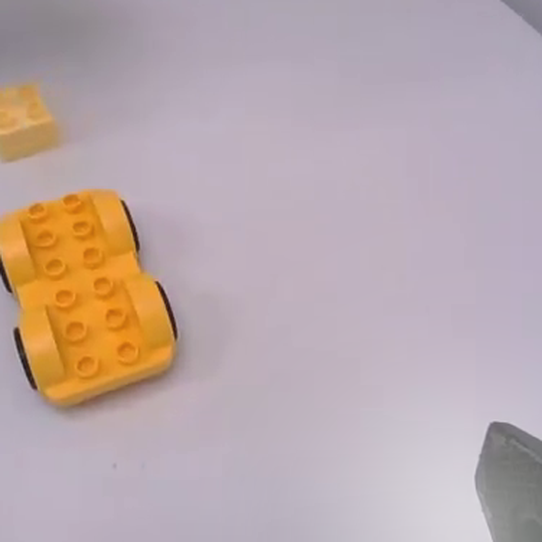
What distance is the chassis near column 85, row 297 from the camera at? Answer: 23.3cm.
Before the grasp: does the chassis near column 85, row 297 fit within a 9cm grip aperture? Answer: Yes.
